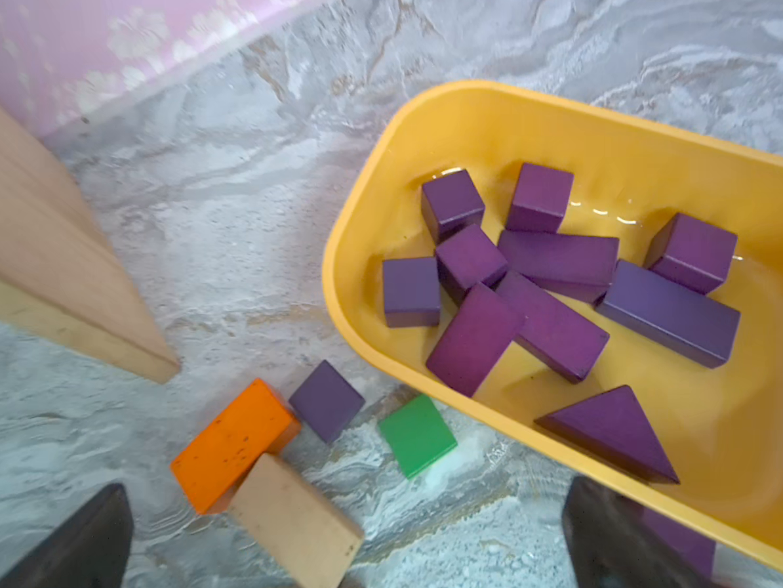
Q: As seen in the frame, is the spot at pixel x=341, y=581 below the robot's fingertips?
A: yes
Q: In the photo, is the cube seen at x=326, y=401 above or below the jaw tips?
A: above
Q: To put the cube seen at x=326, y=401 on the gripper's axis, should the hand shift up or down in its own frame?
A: down
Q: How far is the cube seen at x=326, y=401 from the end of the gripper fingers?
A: 14.5 centimetres
